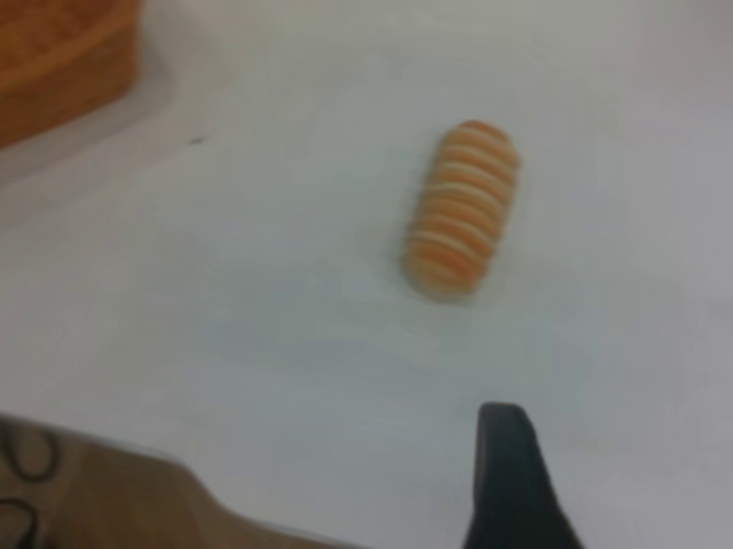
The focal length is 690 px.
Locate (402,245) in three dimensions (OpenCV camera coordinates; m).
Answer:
(0.030, -0.025, 0.502)

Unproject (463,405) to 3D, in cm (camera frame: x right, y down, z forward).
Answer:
(6.5, 8.0, 44.1)

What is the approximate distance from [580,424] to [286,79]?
1.171 feet

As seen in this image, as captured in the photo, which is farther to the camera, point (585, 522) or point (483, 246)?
point (483, 246)

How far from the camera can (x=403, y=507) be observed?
0.409m

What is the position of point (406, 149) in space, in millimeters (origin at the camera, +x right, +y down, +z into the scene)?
(36, -103, 548)

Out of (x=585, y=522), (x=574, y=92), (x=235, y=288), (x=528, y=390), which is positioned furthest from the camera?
(x=574, y=92)

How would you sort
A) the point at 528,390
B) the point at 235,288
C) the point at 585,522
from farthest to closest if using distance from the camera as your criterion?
the point at 235,288
the point at 528,390
the point at 585,522

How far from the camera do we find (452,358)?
1.501ft

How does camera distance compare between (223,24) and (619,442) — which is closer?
(619,442)

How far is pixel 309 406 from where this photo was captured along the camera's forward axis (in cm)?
43.9

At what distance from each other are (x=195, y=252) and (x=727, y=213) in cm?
39.2

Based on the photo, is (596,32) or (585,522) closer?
(585,522)

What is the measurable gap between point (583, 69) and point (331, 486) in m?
0.409

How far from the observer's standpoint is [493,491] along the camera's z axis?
0.096 meters

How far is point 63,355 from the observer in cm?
45.5

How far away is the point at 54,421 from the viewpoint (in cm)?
43.3

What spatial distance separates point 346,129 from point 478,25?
0.169 meters

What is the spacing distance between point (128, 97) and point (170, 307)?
7.88 inches

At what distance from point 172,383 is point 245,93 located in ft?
0.839

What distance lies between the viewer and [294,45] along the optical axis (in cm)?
60.3

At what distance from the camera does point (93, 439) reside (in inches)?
16.84

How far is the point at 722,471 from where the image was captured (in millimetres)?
423
